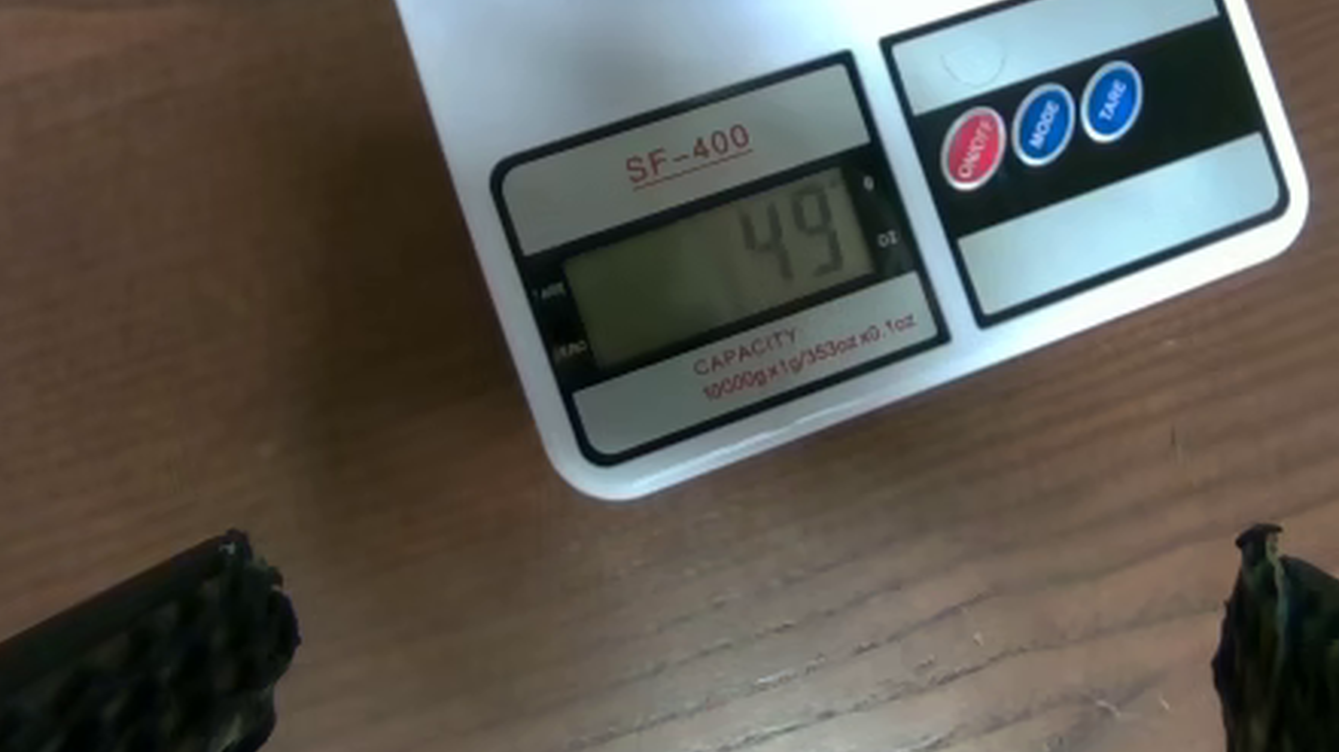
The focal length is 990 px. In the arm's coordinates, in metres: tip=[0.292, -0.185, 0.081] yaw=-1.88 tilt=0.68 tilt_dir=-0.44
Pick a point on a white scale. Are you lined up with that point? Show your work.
White scale: pixel (859, 111)
Spot straight below the gripper: (706, 548)
Offset right in the picture ≈ 0.024 m
Offset up in the picture ≈ 0.076 m
Picture right, in the arm's axes = (cos(yaw), sin(yaw)) = (cos(-1.88), sin(-1.88)) = (-0.304, -0.953)
Picture up, in the arm's axes = (-sin(yaw), cos(yaw)) = (0.953, -0.304)
Move = offset right × picture right + offset up × picture up = 0.024 × (-0.304, -0.953) + 0.076 × (0.953, -0.304) = (0.065, -0.046) m
Target = tip + move = (0.292, -0.185) + (0.065, -0.046) = (0.357, -0.231) m
Length of the move = √(0.065² + (-0.046)²) = 0.080 m
Lined up (within 0.02 m)? 0.080 ≥ 0.02, so no
